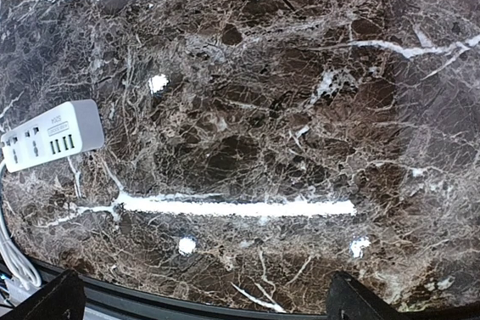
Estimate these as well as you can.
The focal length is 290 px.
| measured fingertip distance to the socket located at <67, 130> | 21 cm. |
